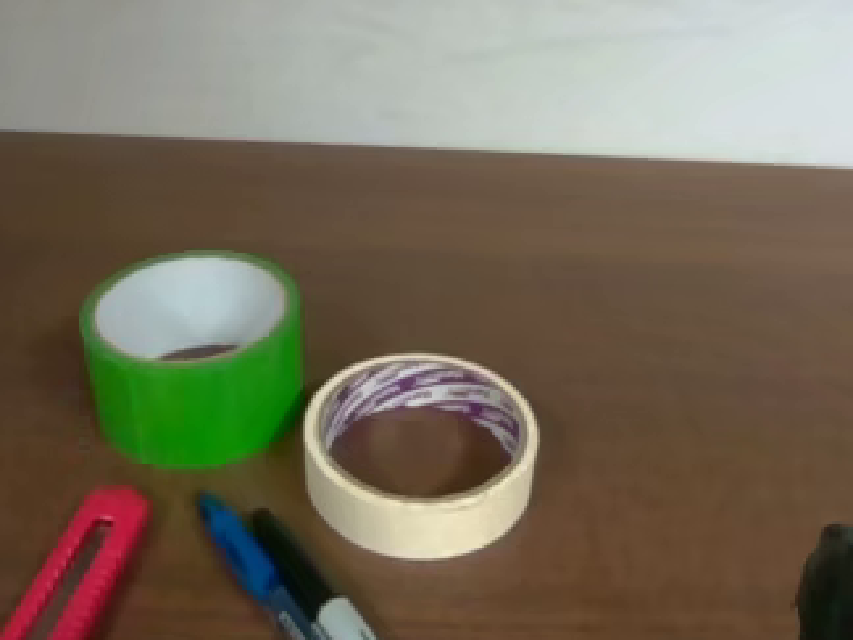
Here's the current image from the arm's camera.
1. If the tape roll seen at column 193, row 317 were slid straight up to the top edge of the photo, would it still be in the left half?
yes
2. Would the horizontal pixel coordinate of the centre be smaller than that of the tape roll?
no
